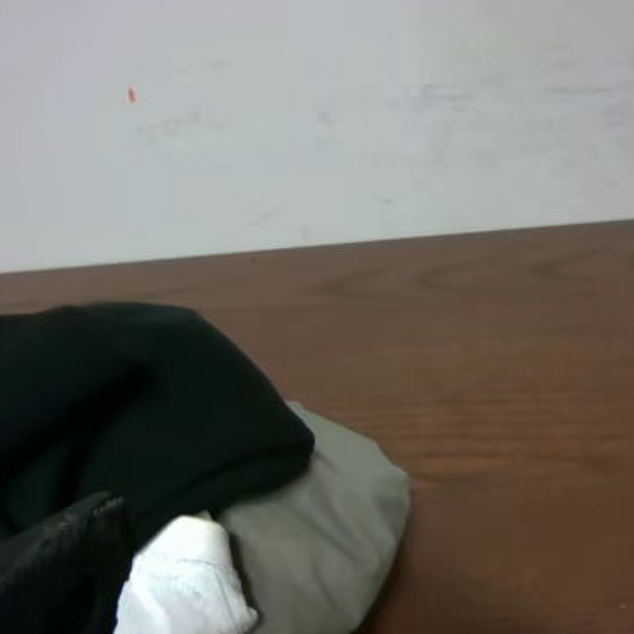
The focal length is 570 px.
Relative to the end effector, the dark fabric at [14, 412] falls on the left.
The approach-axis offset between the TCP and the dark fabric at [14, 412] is 7.6 centimetres.
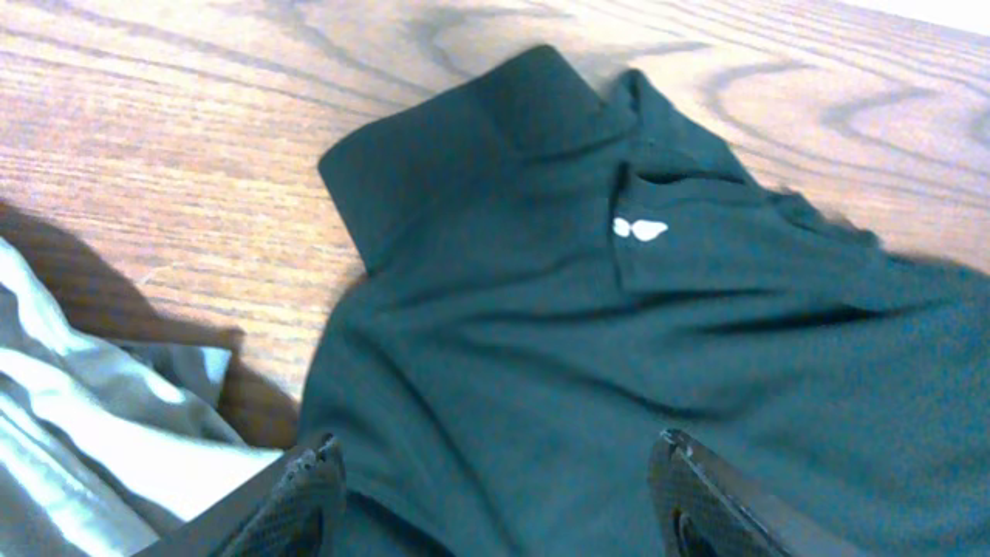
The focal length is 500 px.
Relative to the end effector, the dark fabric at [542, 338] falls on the right.
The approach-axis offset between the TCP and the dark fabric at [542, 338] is 18.3 centimetres.
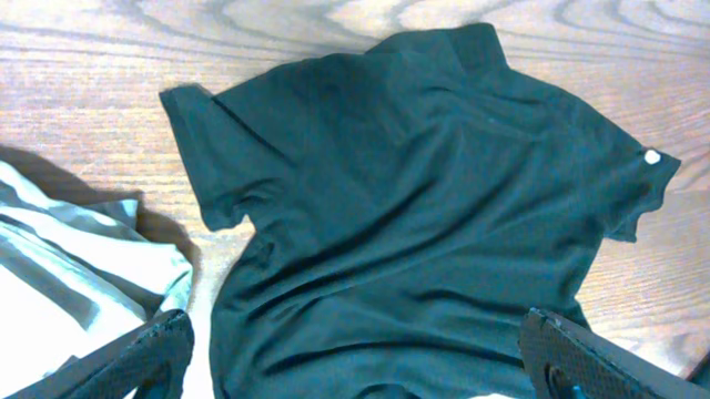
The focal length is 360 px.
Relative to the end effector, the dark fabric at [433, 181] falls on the right.
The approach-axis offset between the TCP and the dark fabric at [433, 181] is 30.9 centimetres.
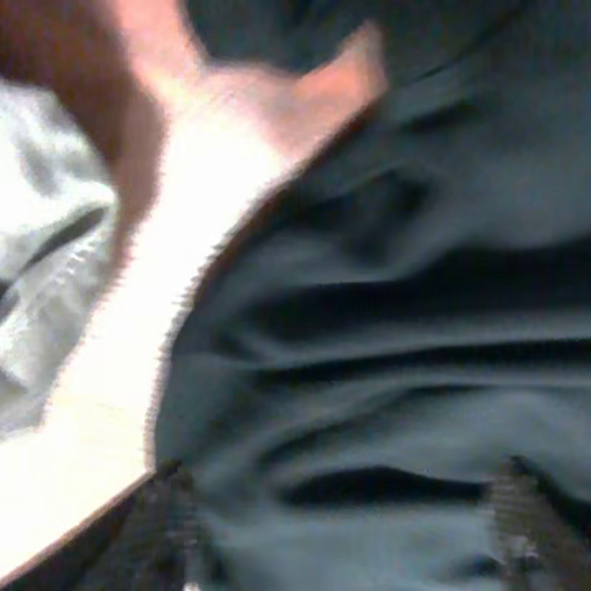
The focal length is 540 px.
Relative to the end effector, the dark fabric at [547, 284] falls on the right.
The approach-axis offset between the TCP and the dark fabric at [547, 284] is 7.3 centimetres.
